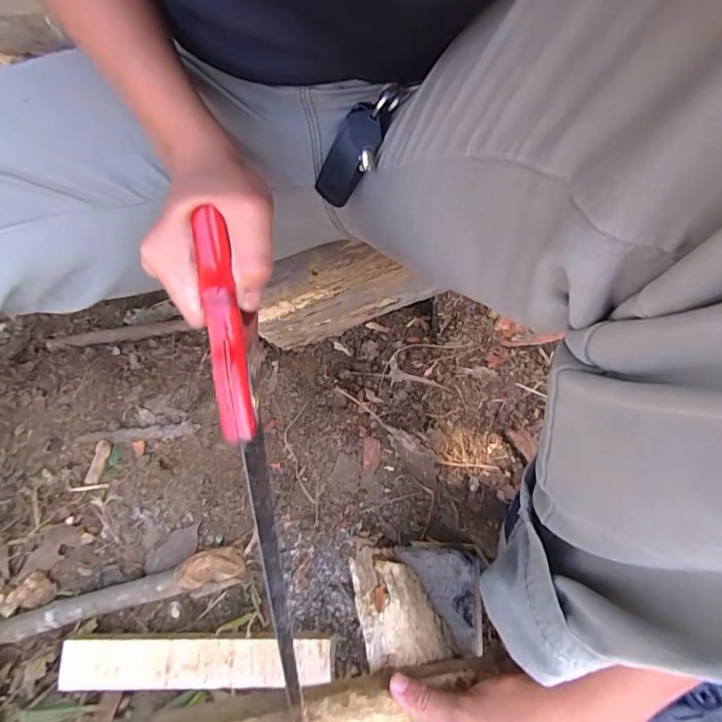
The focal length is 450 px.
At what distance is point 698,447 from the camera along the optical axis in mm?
104

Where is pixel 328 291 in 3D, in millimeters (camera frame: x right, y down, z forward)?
(-37, -78, 505)

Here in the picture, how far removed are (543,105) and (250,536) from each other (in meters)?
0.526

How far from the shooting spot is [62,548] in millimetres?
550

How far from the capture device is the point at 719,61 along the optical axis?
2.64 inches

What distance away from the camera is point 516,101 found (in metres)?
0.134

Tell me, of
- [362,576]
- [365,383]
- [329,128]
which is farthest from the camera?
[365,383]

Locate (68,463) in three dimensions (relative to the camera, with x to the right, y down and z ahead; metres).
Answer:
(-0.384, 0.134, 0.593)

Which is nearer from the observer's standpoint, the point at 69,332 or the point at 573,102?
the point at 573,102

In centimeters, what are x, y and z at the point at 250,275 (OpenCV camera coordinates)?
(-6.4, -5.0, 26.2)

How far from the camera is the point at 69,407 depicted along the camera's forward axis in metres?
0.626

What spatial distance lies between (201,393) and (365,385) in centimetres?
22.0

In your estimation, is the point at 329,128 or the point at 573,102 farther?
the point at 329,128

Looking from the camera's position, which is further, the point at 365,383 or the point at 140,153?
the point at 365,383

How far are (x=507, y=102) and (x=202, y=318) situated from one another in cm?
19.5

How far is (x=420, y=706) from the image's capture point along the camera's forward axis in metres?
0.325

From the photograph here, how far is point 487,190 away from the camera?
0.542ft

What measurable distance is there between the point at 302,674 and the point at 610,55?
0.528 m

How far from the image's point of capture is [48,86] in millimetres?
342

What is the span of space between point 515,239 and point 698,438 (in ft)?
0.263

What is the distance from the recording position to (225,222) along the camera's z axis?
26.3 centimetres

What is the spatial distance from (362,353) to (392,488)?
198 millimetres

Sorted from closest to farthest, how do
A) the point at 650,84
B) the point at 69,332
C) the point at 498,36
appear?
the point at 650,84, the point at 498,36, the point at 69,332
